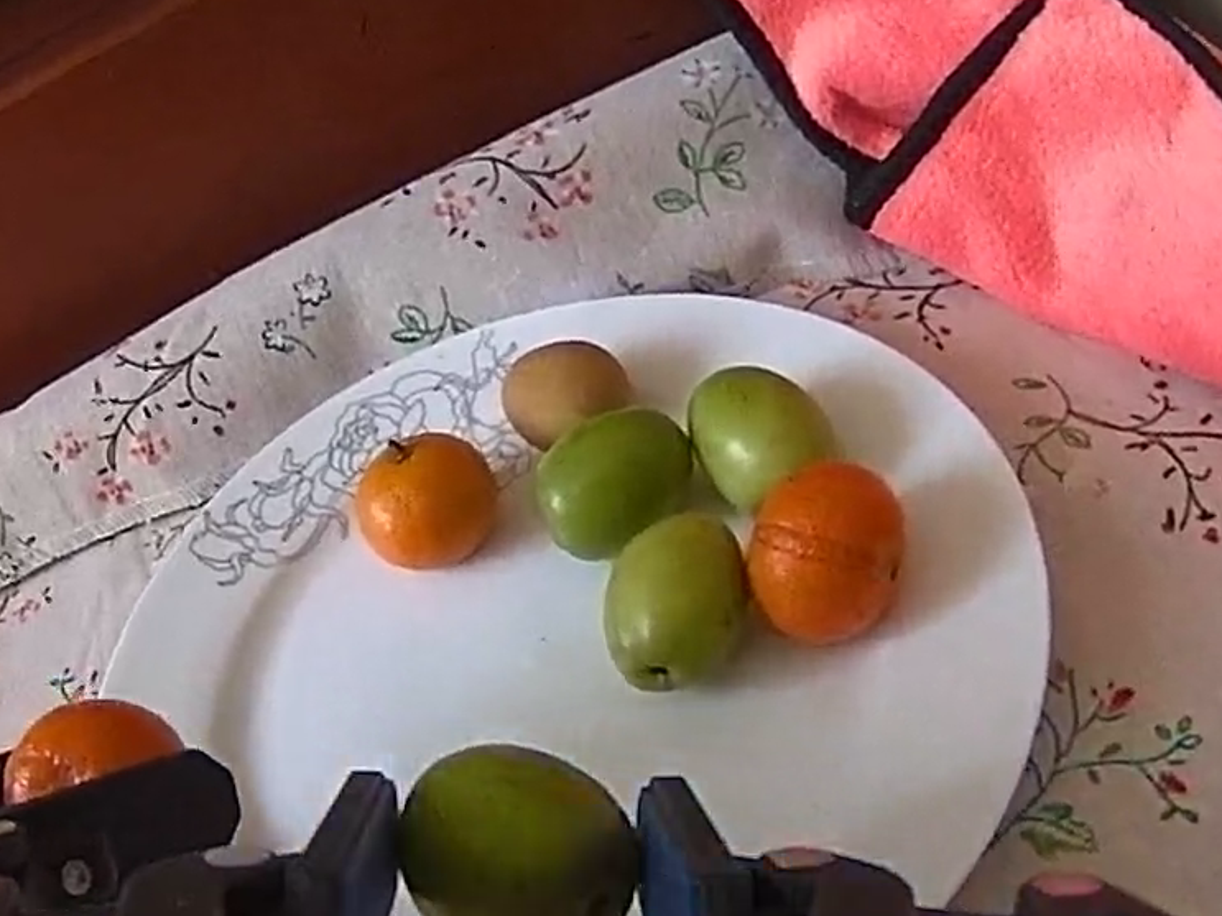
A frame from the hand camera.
Suppose someone pokes the orange at <823, 556> so it slides left in the picture; does it go toward the centre or away from the centre of the frame?
[a] toward the centre [b] away from the centre
-> [a] toward the centre
Would tapping the white plate at <301, 660> from the right move it closer to the middle of the image?
[a] yes [b] no
-> [b] no
If the orange at <823, 556> swapped spots with whatever lies at the centre of the frame, would the orange at <823, 556> head right or left?
[a] right [b] left
-> [b] left
Is the white plate at <301, 660> neither right of the centre nor in the exact middle of the photo?
[a] yes [b] no
-> [a] yes
